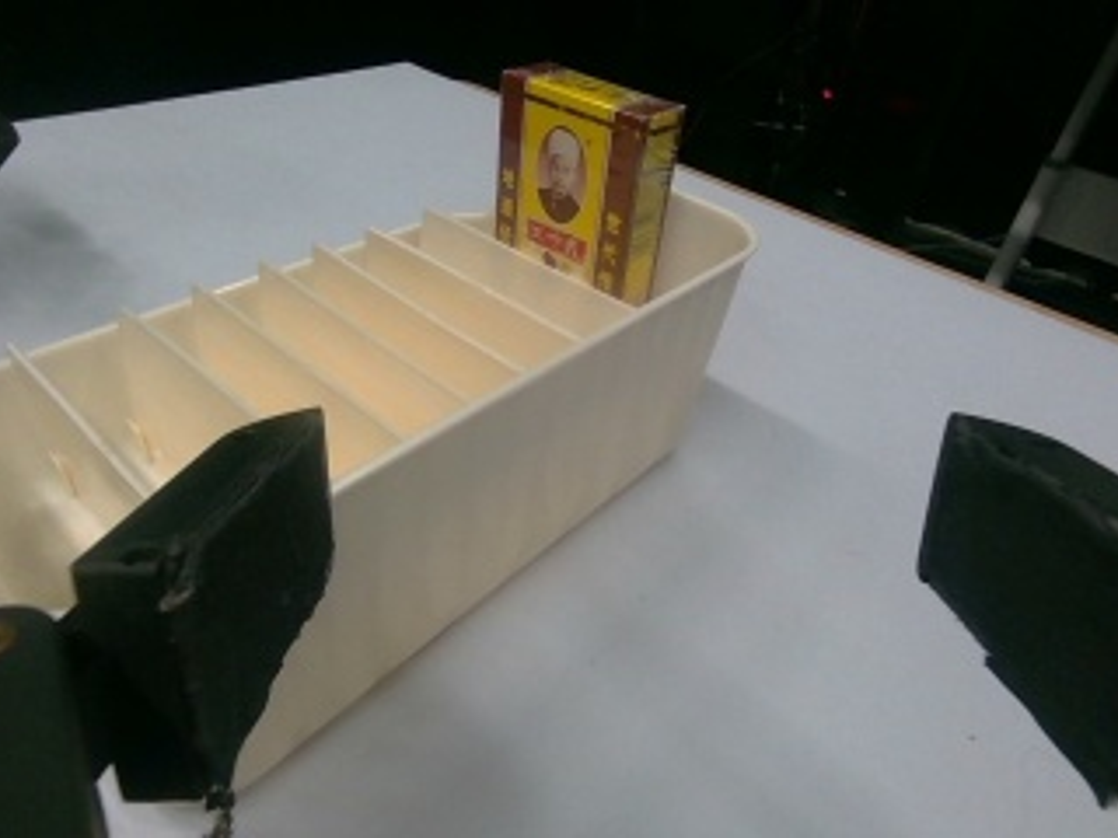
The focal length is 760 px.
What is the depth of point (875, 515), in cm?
28.8
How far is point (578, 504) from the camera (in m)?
0.246
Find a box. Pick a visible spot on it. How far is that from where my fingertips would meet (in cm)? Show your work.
Where the fingertips would meet: pixel (610, 462), depth: about 11.2 cm
Box: pixel (592, 134), depth: about 24.8 cm
Forward = object depth - fingertip depth = 24.8 - 11.2 = 13.6 cm
Right of the fingertips: about 0.5 cm
Down from the fingertips: about -9.9 cm
Distance = sqrt(forward^2 + right^2 + down^2) = sqrt(13.6^2 + 0.5^2 + (-9.9)^2) = 16.8 cm
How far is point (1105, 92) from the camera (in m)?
1.347
